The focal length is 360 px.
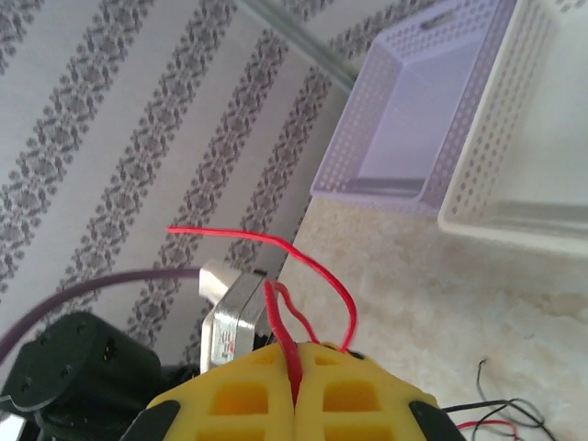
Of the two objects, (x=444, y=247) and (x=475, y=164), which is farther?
(x=444, y=247)

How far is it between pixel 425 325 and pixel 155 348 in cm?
53.8

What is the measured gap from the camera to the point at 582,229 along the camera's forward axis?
354mm

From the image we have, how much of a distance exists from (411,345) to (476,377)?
0.089 meters

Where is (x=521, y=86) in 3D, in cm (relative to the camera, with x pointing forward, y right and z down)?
(43.9, 27.9, -16.9)

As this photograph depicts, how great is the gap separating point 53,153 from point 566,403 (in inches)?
29.92

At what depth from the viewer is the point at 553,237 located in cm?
29.6

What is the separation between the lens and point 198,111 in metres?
0.718

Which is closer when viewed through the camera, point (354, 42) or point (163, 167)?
point (163, 167)

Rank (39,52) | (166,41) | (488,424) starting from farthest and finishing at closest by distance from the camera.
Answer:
(166,41) > (39,52) > (488,424)

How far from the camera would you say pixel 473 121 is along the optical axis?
0.411m

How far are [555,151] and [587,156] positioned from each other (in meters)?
0.034

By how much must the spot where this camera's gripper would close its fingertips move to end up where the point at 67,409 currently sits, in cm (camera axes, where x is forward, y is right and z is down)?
(9.5, -12.0, 6.2)

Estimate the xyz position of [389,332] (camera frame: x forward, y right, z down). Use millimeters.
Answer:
(492, 129, 147)

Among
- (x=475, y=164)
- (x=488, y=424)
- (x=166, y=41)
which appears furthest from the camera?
(x=166, y=41)

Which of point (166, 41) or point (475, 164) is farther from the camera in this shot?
point (166, 41)

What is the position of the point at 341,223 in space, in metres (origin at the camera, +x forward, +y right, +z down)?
(0.673, 0.087, -0.001)

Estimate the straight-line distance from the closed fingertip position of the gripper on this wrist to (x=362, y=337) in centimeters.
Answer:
46.1

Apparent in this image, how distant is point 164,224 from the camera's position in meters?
0.710

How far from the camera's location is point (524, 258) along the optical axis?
15.29 inches

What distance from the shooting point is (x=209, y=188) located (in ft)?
2.450

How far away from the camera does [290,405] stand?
2.48 inches

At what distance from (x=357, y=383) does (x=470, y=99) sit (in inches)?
18.42

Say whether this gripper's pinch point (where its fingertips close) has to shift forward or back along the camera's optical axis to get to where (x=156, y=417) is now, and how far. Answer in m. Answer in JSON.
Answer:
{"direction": "back", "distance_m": 0.034}

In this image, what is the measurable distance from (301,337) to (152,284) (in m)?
0.313

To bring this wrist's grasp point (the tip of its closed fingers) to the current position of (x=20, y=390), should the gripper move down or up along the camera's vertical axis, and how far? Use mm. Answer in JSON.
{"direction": "down", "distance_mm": 55}

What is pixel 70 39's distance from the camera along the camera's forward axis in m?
0.599
